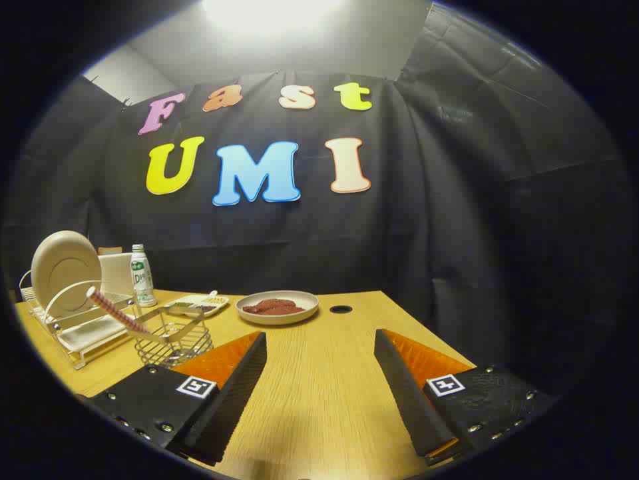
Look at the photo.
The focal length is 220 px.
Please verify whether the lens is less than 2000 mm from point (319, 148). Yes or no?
yes

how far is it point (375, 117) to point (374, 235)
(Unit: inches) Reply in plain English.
The Euclidean distance from point (375, 117) to point (374, 235) measures 27 in.

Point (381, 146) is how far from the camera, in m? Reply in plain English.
The camera sees point (381, 146) at a depth of 0.85 m.

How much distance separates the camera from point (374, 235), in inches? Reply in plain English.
Measured from the camera, point (374, 235) is 31 in away.

